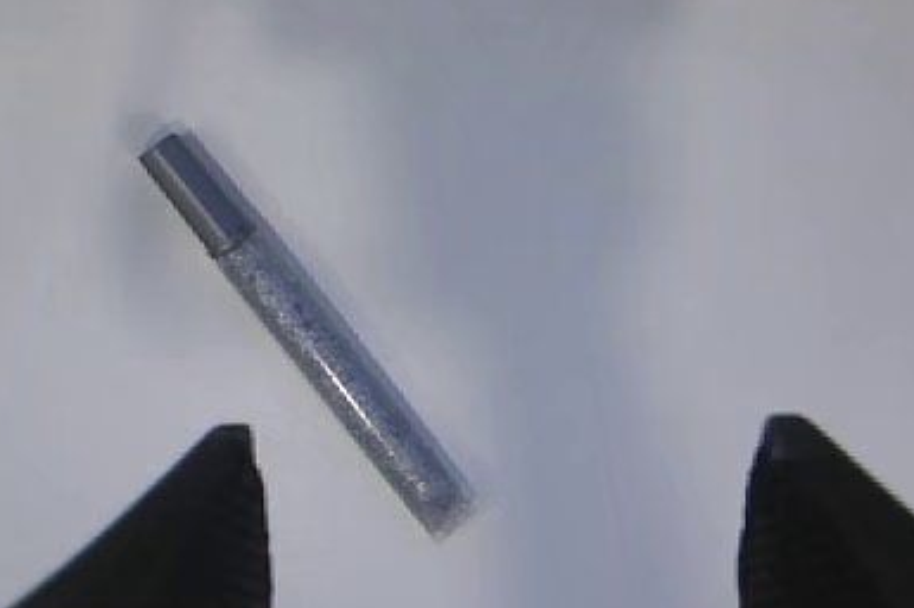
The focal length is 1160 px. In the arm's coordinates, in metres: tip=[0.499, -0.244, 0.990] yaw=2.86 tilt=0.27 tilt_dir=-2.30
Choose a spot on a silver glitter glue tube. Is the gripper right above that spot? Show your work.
Silver glitter glue tube: pixel (252, 255)
Spot straight below the gripper: (399, 174)
Error right in the picture: about -0.038 m
Error up in the picture: about -0.018 m
Picture right, in the arm's axes = (cos(yaw), sin(yaw)) = (cos(2.86), sin(2.86)) = (-0.961, 0.278)
Picture up, in the arm's axes = (-sin(yaw), cos(yaw)) = (-0.278, -0.961)
Move = error right * picture right + error up * picture up = -0.038 * (-0.961, 0.278) + (-0.018) * (-0.278, -0.961) = (0.042, 0.007) m
Target = tip + move = (0.499, -0.244) + (0.042, 0.007) = (0.541, -0.237) m
Length of the move = sqrt(0.042^2 + 0.007^2) = 0.043 m
Lined up (within 0.02 m)? 0.043 >= 0.02, so no
